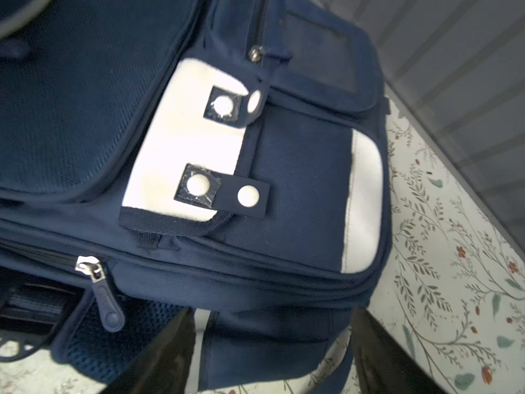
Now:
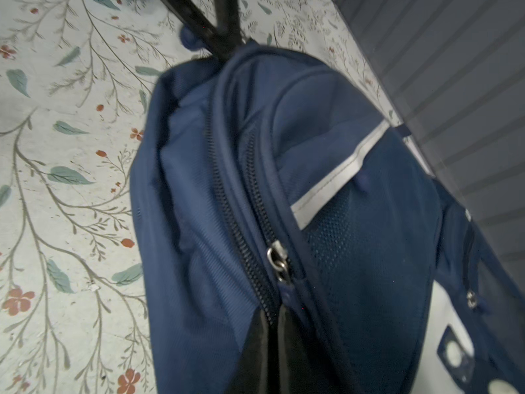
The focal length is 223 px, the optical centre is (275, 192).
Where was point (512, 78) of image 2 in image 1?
out of view
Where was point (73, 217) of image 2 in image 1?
out of view
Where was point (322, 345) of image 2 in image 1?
moved
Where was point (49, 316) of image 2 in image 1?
out of view
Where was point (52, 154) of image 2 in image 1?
out of view
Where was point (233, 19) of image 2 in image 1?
moved
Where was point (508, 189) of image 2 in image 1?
[416, 17]
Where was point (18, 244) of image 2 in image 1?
out of view
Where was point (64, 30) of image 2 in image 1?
out of view
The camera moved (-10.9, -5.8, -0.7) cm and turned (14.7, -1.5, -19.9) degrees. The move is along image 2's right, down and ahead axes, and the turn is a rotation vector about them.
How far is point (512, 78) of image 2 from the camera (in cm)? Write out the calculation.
In image 1: out of view, so can't triangulate
Depth by eye ≈ 32.7 cm
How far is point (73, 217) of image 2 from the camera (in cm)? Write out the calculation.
In image 1: out of view, so can't triangulate
Depth by eye ≈ 17.6 cm
